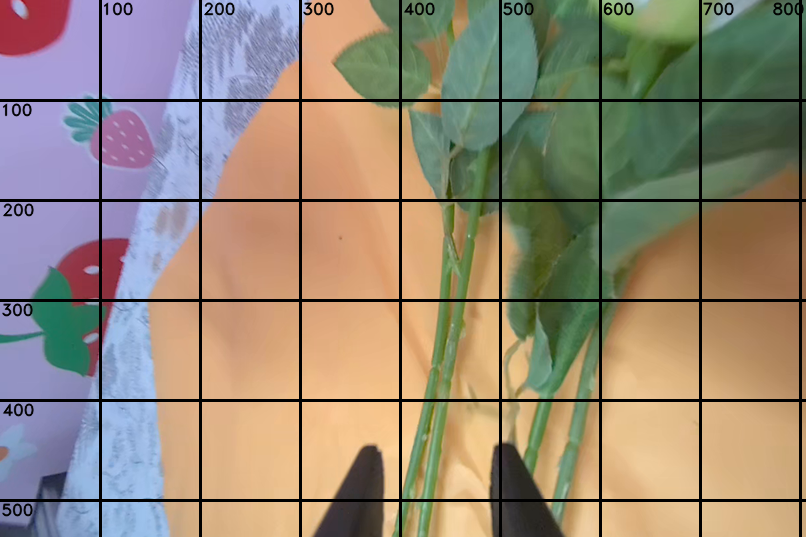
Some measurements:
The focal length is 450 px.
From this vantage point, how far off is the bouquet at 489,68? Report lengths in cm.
18.2 cm.
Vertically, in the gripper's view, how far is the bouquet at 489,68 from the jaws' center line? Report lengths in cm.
5.6 cm up.
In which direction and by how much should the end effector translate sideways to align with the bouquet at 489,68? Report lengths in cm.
2.4 cm to the right.
